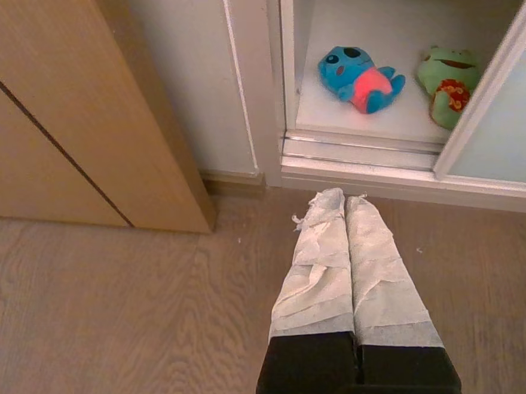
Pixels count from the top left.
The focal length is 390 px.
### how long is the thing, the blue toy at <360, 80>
roughly 168 mm

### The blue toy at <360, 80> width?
roughly 104 mm

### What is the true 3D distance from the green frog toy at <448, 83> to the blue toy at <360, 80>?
roughly 181 mm

